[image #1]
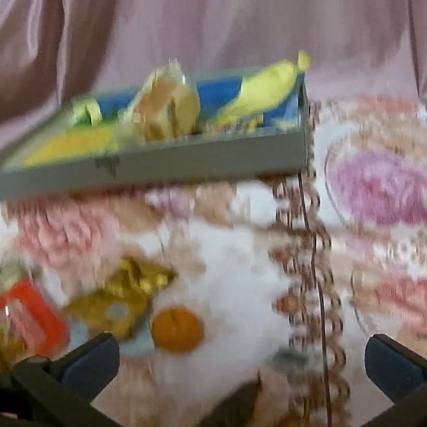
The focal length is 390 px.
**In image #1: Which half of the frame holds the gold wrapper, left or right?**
Left

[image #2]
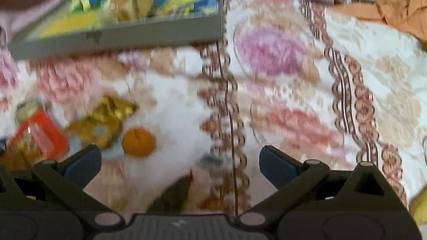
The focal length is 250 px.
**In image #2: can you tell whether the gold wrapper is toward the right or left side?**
Left

